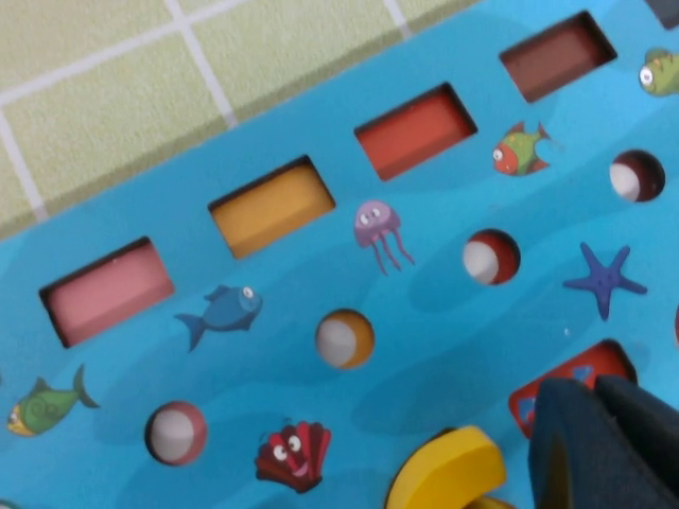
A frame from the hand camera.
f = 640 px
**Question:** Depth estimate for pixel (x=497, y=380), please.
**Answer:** 13.7cm

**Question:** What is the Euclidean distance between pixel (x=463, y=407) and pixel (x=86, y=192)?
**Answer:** 9.6cm

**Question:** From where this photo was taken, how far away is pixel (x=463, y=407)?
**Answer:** 13.5cm

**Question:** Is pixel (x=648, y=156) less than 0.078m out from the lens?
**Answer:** no

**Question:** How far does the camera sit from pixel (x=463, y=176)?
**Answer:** 14.6cm

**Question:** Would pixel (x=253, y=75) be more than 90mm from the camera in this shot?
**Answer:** yes

